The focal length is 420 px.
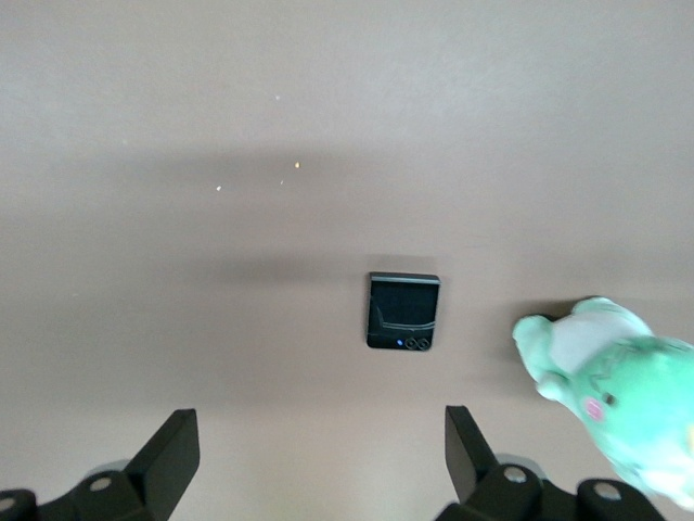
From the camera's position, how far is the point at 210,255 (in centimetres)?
43.2

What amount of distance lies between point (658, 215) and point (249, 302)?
417 mm

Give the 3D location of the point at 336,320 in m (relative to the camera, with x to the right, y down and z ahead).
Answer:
(-0.014, 0.063, 0.452)

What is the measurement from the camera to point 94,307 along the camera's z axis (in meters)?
0.456

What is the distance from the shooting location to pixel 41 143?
15.79 inches

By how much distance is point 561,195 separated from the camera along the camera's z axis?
0.400 metres

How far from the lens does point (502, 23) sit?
35.5 cm

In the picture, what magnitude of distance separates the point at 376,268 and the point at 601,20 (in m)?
0.292

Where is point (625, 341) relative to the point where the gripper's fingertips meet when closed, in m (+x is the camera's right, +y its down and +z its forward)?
(0.222, 0.001, 0.155)

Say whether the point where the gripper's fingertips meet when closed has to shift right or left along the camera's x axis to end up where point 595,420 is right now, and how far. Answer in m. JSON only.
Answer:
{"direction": "right", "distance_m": 0.193}

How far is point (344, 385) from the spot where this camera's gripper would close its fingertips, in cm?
32.4

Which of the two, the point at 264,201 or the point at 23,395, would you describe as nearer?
the point at 264,201

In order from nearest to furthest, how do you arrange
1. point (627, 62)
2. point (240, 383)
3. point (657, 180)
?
point (627, 62)
point (657, 180)
point (240, 383)

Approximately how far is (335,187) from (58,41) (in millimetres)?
279

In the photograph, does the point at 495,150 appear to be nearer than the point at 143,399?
Yes

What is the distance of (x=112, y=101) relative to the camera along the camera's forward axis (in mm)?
386

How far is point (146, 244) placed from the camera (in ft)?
1.413

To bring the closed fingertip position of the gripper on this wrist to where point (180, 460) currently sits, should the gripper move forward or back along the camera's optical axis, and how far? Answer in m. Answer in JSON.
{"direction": "back", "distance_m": 0.030}

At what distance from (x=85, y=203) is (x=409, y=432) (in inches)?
17.05

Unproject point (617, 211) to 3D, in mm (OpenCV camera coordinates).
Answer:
(259, -49, 403)

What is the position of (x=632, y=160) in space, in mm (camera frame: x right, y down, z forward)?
(263, -95, 387)

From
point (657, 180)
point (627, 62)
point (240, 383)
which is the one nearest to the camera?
point (627, 62)

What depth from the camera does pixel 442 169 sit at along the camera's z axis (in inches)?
15.60

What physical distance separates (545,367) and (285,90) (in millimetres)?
347

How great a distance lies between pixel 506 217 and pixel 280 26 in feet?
0.891

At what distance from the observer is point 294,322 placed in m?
0.454
